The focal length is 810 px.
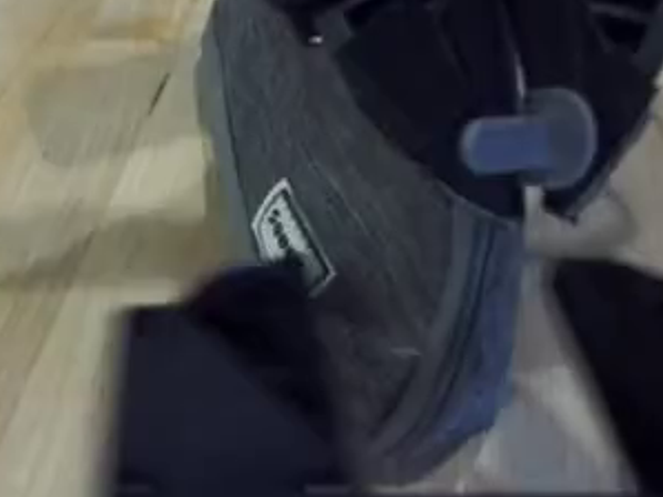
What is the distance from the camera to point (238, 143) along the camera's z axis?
0.237 meters

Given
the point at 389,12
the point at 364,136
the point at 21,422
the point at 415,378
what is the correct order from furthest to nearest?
1. the point at 21,422
2. the point at 364,136
3. the point at 415,378
4. the point at 389,12

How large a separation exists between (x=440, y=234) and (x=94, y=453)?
0.423ft

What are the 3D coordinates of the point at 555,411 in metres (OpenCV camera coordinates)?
(0.068, 0.049, 0.257)

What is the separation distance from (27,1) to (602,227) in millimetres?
283

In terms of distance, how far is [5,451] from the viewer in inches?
9.22

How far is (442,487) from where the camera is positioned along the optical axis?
239mm

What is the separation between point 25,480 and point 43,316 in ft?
0.189

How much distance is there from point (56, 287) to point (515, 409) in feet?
0.511

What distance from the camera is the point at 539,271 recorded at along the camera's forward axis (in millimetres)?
292

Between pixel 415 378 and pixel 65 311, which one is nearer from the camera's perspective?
pixel 415 378

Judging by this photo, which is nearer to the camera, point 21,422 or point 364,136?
point 364,136

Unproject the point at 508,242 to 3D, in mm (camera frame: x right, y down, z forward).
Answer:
(35, -1, 166)

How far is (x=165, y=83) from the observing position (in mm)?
348

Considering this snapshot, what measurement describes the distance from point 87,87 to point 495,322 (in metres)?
0.232

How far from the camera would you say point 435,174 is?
0.158 metres

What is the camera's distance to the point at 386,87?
0.152m

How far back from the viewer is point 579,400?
0.260 m

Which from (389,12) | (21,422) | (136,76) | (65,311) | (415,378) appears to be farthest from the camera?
(136,76)

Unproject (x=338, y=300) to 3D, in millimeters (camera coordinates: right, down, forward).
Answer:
(2, 14, 221)

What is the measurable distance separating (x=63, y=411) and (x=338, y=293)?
9.5 centimetres

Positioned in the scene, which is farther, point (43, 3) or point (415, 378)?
point (43, 3)

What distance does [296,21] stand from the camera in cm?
15.1
